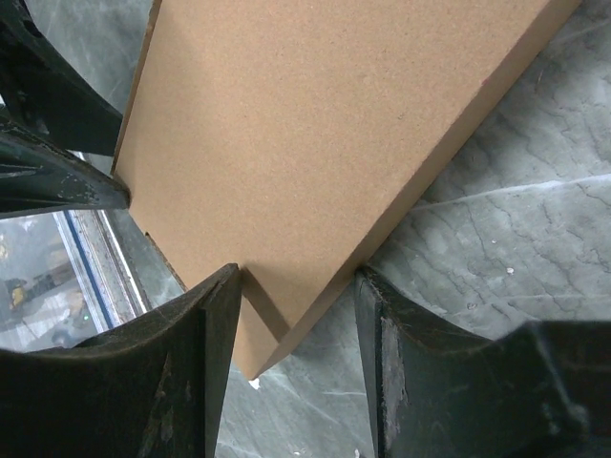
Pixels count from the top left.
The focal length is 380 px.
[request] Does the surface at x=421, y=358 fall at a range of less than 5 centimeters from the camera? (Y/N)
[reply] N
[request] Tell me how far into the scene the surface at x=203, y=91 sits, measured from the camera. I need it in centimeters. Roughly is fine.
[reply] About 15 centimeters
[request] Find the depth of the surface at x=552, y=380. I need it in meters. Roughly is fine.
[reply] About 0.04 meters
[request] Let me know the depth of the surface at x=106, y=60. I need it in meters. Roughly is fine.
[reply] About 0.25 meters
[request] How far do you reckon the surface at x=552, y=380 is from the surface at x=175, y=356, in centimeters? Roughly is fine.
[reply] About 8 centimeters
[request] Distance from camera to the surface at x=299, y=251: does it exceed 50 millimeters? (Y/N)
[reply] Y
